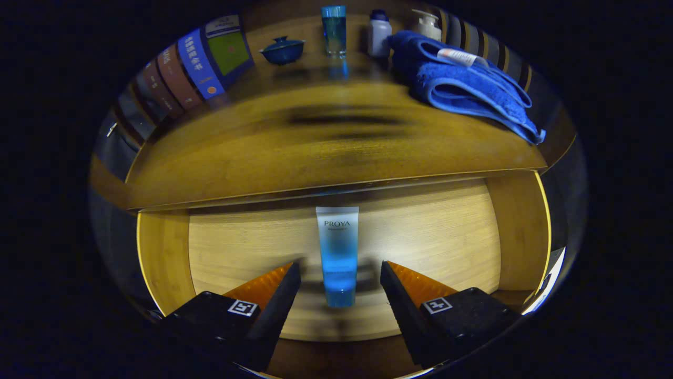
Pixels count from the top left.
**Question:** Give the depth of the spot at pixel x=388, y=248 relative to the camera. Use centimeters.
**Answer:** 16.4 cm

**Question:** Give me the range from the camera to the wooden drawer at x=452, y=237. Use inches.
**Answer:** 6.5 in

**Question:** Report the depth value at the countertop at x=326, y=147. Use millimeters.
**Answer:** 94 mm

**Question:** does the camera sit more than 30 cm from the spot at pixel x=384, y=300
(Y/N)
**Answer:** N

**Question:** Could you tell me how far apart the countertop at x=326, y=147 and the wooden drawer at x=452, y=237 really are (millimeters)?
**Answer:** 177 mm

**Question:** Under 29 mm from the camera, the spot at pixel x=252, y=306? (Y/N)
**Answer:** N

